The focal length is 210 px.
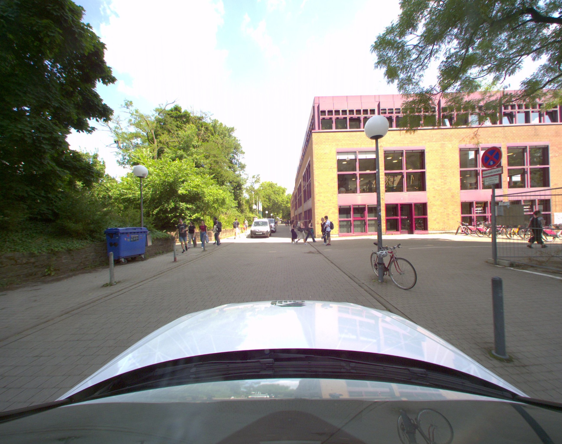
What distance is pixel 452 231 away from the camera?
18.3 m

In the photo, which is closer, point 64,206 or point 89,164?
point 64,206

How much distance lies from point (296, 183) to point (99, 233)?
3681 centimetres

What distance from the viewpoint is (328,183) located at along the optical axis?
720 inches

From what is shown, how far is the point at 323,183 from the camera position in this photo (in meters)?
18.3

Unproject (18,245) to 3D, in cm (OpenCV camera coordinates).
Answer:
(-722, 68, 570)

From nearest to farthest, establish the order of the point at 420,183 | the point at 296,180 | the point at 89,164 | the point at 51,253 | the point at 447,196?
the point at 51,253 < the point at 89,164 < the point at 447,196 < the point at 420,183 < the point at 296,180

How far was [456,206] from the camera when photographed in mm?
18281

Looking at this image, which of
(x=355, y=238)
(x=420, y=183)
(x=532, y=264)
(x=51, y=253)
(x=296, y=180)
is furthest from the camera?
(x=296, y=180)

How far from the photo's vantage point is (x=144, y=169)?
8.99 metres

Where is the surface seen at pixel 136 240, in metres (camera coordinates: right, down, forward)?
(-5.81, 0.78, 8.20)

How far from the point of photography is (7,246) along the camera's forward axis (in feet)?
18.2

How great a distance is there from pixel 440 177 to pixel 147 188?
24.0m

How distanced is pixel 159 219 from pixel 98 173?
8.28m

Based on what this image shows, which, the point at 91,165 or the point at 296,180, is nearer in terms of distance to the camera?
the point at 91,165

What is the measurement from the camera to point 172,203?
1626 cm

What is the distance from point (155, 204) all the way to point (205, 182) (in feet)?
13.5

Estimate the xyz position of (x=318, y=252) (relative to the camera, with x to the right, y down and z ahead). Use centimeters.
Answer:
(166, 153, 1031)

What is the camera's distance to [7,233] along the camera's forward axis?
5.89 metres

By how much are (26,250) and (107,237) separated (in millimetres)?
2102

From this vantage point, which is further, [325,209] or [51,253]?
[325,209]

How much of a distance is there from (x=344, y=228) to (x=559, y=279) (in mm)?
14076

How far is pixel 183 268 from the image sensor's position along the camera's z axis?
6.94m
